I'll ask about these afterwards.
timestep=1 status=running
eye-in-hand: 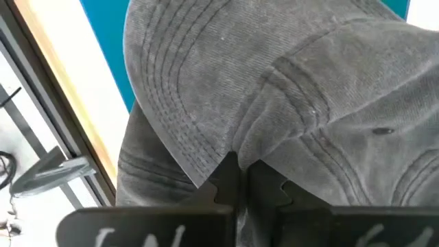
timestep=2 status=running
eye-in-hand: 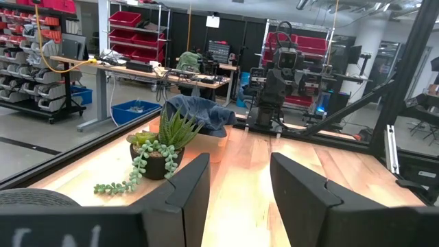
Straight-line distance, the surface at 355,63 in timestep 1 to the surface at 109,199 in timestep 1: 30.5 centimetres.
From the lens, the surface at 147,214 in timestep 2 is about 3.9 centimetres away.
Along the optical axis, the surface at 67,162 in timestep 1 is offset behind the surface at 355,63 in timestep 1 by 15.6 centimetres.
